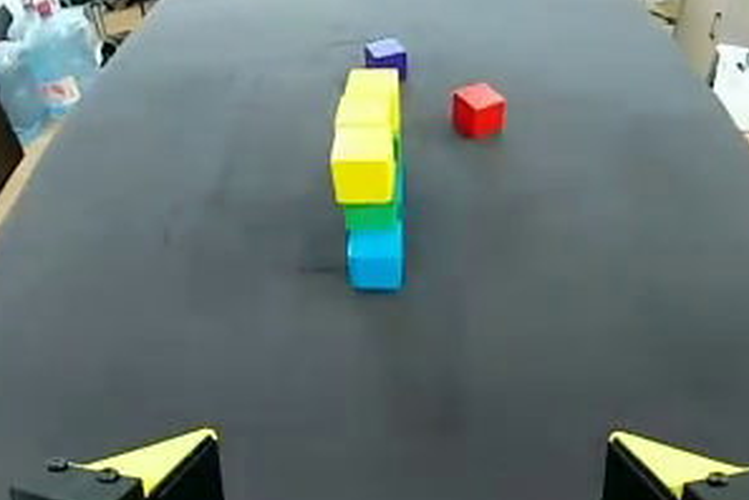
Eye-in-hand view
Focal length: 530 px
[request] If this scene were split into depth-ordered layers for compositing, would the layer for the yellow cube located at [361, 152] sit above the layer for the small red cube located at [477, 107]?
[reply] yes
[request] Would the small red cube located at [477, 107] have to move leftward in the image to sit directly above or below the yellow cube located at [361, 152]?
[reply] yes
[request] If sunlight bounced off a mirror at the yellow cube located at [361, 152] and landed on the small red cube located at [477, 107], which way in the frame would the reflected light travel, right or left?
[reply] right
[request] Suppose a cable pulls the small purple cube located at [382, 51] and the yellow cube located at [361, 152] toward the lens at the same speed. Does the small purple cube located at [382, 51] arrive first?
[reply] no
